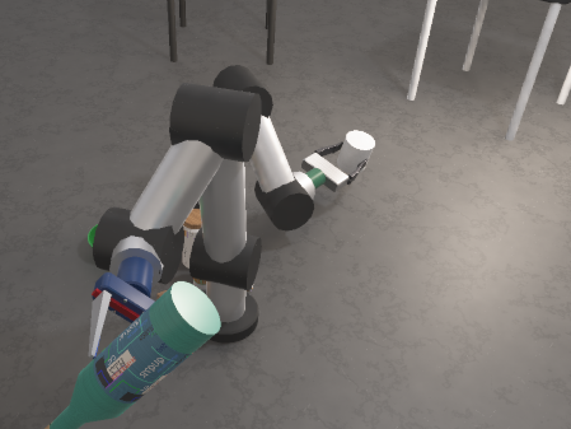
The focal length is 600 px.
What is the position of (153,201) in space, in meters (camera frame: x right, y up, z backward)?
(-0.209, 0.020, -0.940)

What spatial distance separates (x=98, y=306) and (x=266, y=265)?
0.69m

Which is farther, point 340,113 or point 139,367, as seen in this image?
point 340,113

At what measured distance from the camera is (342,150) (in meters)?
1.65

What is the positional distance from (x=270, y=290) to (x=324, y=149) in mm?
448

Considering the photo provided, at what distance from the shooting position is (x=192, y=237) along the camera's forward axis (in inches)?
53.44

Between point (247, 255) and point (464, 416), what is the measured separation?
51.3 cm

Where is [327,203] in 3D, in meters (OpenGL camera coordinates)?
(0.115, 0.031, -1.680)

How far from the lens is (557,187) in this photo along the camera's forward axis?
1814 millimetres

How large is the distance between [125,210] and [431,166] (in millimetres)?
1139

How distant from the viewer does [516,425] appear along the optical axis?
1.15 metres

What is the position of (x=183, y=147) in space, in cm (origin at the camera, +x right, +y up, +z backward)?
(-15.8, 10.4, -92.6)

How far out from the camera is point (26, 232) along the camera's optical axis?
1.49 m

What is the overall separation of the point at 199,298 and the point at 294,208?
73.6cm

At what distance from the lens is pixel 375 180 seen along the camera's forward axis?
1.79 meters

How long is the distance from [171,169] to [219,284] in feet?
1.09

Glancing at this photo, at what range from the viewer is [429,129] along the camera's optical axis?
2.05 meters

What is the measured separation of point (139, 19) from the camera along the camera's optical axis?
2.73 meters

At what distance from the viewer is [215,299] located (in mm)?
1217
